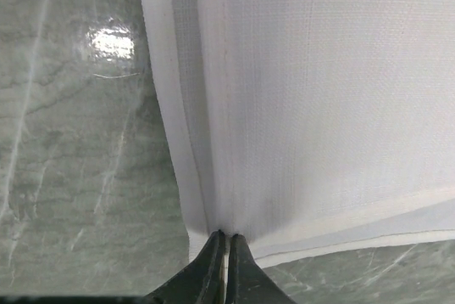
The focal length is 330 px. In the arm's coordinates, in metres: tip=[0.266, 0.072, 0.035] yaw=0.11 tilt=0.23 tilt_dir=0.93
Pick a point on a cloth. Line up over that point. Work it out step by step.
Cloth: pixel (335, 121)
Going straight down, the gripper lands at: (225, 207)
Error right in the picture: about 0.051 m
Error up in the picture: about 0.041 m
Picture right, in the arm's axes = (cos(yaw), sin(yaw)) = (cos(0.11), sin(0.11)) = (0.994, 0.110)
Picture up, in the arm's axes = (-sin(yaw), cos(yaw)) = (-0.110, 0.994)
Move = error right * picture right + error up * picture up = 0.051 * (0.994, 0.110) + 0.041 * (-0.110, 0.994) = (0.046, 0.046) m
Goal = tip + move = (0.266, 0.072) + (0.046, 0.046) = (0.312, 0.118) m
Distance to move = sqrt(0.046^2 + 0.046^2) = 0.065 m
Lined up before moving (within 0.02 m)? 0.065 >= 0.02, so no
